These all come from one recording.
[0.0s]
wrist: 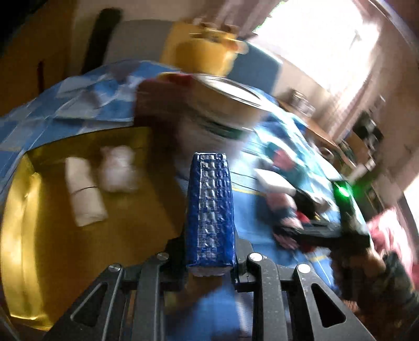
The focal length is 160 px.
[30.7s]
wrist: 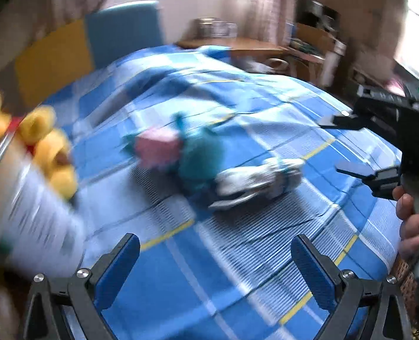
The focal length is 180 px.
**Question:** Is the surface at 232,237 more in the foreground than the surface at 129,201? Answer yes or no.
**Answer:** yes

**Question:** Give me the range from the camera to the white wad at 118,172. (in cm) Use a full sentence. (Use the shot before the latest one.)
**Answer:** In camera coordinates, the white wad at 118,172 has a depth of 20.3 cm.

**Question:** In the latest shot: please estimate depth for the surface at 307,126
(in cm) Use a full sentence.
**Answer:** The distance between the camera and the surface at 307,126 comes out to 35.0 cm.

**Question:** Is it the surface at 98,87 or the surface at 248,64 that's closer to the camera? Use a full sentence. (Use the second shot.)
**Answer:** Between the surface at 98,87 and the surface at 248,64, the one more in the foreground is the surface at 98,87.

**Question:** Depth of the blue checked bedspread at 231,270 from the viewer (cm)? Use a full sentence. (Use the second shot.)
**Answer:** The estimated depth of the blue checked bedspread at 231,270 from the camera is 17.4 cm.

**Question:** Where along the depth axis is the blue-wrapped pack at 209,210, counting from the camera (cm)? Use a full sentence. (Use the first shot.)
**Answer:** The camera sees the blue-wrapped pack at 209,210 at a depth of 8.5 cm.

